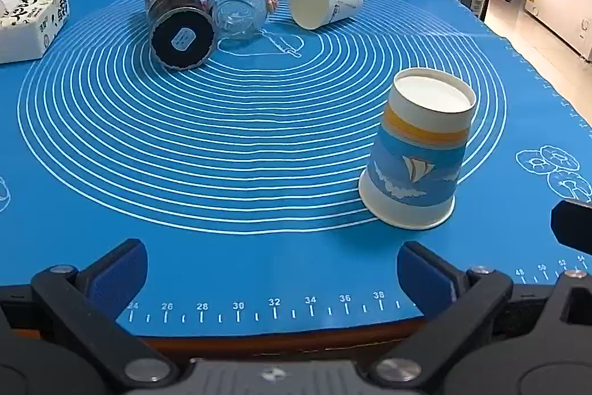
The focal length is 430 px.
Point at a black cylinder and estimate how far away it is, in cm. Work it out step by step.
Location: (182, 35)
Opposite edges: (150, 30), (202, 4)
Apparent size = sqrt((202 - 150)^2 + (30 - 4)^2) = 58 px
Actual size ≈ 5.6 cm
Distance = focal length * actual size / apparent size = 430 * 5.6 / 58 = 41.5 cm
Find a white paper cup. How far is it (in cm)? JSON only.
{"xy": [319, 1], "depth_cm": 48.4}
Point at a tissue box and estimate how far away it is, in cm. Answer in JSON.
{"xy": [23, 32], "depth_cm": 42.3}
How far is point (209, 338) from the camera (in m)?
0.203
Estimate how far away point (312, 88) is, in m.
0.402
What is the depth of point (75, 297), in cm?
8.0
